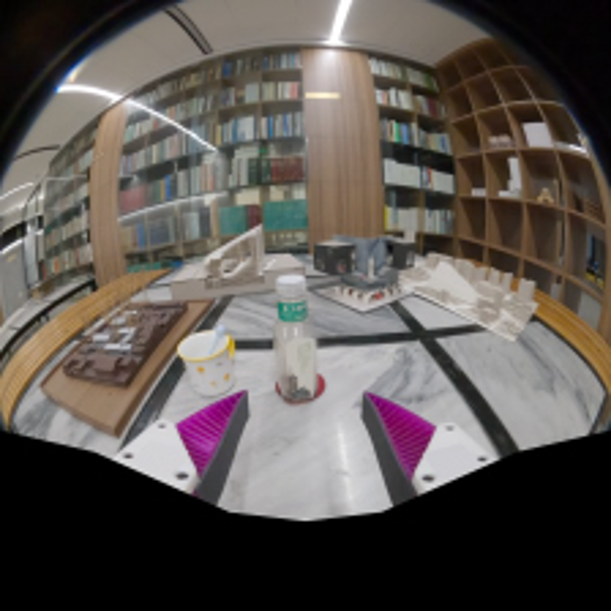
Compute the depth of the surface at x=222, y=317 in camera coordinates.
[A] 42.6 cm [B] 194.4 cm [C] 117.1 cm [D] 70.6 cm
D
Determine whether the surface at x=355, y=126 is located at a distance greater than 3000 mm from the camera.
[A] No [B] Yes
A
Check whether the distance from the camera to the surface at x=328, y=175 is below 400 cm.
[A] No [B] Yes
B
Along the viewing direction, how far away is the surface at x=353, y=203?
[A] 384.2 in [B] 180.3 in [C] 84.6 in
C
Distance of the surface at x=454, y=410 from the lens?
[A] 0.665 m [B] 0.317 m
B
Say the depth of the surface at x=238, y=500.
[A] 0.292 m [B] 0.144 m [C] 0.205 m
C
